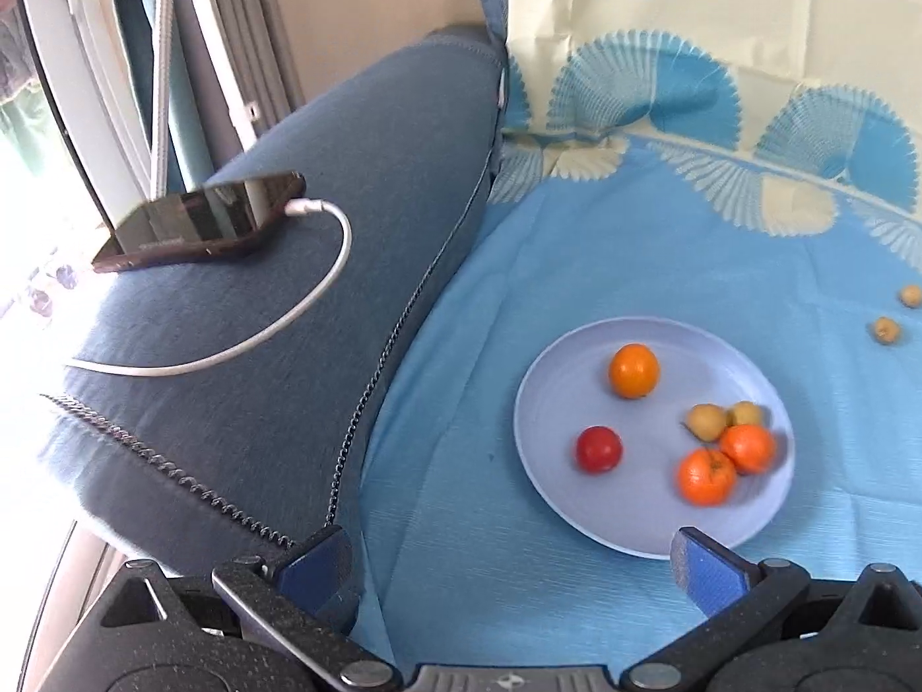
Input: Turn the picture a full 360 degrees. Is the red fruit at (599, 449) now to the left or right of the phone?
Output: Right.
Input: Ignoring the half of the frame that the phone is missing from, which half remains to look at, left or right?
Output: Left.
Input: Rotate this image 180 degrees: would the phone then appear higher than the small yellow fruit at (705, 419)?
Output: No.
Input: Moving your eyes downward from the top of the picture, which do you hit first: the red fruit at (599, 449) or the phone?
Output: The phone.
